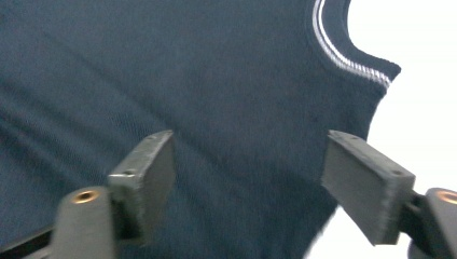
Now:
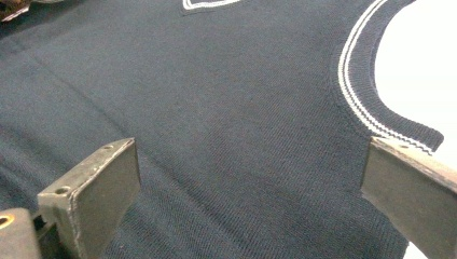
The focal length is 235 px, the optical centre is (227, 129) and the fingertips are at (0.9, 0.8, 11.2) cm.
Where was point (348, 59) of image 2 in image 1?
[322, 5]
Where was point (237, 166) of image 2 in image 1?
[213, 100]
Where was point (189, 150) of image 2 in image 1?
[167, 88]
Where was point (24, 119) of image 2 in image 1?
[6, 69]
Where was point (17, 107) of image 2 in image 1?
out of view
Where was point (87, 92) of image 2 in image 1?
[63, 39]
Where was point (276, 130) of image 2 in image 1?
[251, 69]
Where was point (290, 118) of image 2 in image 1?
[264, 58]
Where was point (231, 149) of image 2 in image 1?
[207, 86]
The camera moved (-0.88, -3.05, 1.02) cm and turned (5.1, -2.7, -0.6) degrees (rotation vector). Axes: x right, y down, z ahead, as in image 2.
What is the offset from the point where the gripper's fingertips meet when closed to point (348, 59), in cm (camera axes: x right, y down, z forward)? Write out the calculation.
Match in image 1: (322, 5)
Lens distortion: small
Without the rotation = (322, 5) rotated by (-5.1, 2.7, 0.6) degrees = (332, 29)
Shift in y = 29 − 59 = -30 px
Pixels from centre = 29 − 129 = -100 px
Depth = (focal length × move down − pixels from centre × move ahead) / shift = (235 × (-3.05) − (-100) × 1.02) / (-30) = (-716.75 − (-102)) / (-30) = -614.75 / (-30) = 20.5 cm
Right of the camera = (x − centre x) × depth / focal length = (348 − 227) × 20.5 / 235 = 10.6 cm
Down from the camera = (y − centre y) × depth / focal length = (59 − 129) × 20.5 / 235 = -6.1 cm
Offset = (right, down, depth) − fingertips = (10.6, -6.1, 20.5) − (0.9, 0.8, 11.2) = (9.7, -6.9, 9.3) cm
Between the fingers? no
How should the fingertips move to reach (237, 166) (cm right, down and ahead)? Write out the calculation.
Match in image 1: (213, 100)
Lens distortion: small
Without the rotation = (213, 100) rotated by (-5.1, 2.7, 0.6) degrees = (224, 121)
Shift in y = 121 − 166 = -45 px
Pixels from centre = 121 − 129 = -8 px
Depth = (focal length × move down − pixels from centre × move ahead) / shift = (235 × (-3.05) − (-8) × 1.02) / (-45) = (-716.75 − (-8.16)) / (-45) = -708.59 / (-45) = 15.7 cm
Right of the camera = (x − centre x) × depth / focal length = (237 − 227) × 15.7 / 235 = 0.7 cm
Down from the camera = (y − centre y) × depth / focal length = (166 − 129) × 15.7 / 235 = 2.5 cm
Offset = (right, down, depth) − fingertips = (0.7, 2.5, 15.7) − (0.9, 0.8, 11.2) = (-0.2, 1.7, 4.5) cm
Between the fingers? no
